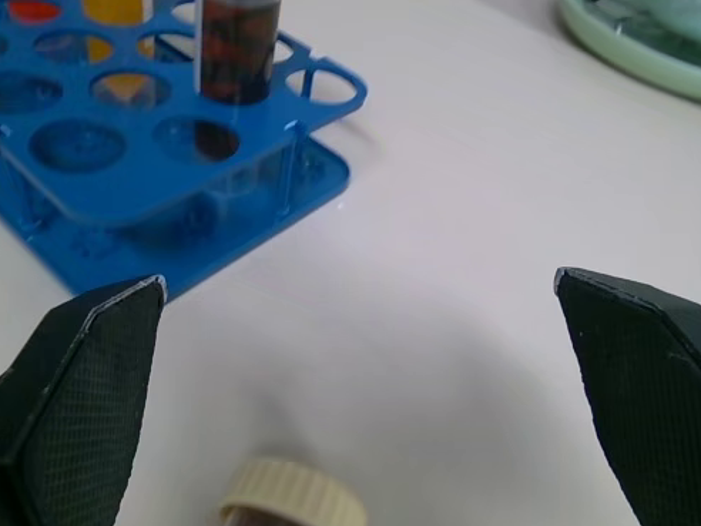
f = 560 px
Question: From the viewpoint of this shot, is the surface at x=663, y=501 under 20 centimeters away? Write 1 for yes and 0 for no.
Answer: 1

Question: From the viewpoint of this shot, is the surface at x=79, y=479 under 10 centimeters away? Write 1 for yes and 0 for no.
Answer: 1

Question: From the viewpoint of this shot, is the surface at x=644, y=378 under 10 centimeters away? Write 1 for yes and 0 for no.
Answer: 1

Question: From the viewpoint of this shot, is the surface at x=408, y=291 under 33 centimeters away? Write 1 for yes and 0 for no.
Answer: 1

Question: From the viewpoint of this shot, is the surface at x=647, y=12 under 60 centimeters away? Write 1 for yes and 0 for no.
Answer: 1

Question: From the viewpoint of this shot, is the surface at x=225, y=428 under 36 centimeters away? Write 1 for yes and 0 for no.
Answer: 1

